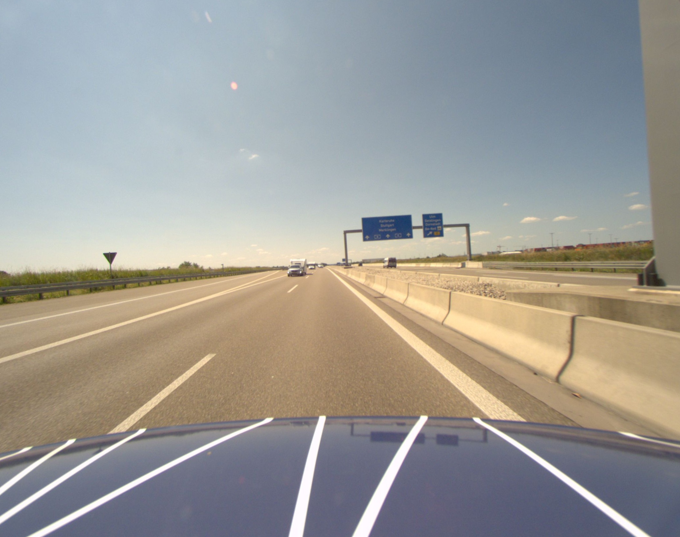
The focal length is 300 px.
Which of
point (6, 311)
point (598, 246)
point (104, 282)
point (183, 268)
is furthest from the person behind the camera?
point (183, 268)

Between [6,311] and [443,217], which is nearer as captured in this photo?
[6,311]

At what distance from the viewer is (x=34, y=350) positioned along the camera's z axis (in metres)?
6.16

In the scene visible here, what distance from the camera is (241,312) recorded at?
10.6 m

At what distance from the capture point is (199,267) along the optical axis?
4999cm

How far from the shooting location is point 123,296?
18.1m

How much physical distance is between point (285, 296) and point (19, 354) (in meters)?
10.4

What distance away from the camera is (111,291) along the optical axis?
22.1 meters

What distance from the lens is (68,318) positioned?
1025 centimetres

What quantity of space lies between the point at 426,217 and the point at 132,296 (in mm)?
46630

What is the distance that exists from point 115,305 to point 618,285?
23.7 m

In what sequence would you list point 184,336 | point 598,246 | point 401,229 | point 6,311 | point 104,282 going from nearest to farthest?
point 184,336, point 6,311, point 104,282, point 598,246, point 401,229

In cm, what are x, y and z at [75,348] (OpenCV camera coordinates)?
(-582, 175, 625)

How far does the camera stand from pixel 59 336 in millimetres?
7405

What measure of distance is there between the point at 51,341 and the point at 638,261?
1429 inches

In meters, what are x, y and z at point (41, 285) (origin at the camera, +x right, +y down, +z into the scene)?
(-20.79, 1.18, 19.64)

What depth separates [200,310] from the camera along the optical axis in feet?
37.1

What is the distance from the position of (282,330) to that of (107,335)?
177 inches

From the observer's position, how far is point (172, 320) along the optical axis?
30.5ft

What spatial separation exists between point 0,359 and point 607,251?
39.2 metres

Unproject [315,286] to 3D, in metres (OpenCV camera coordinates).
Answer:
(-1.85, 1.29, 21.49)

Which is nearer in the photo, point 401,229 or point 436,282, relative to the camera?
point 436,282

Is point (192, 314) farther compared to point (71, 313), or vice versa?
point (71, 313)
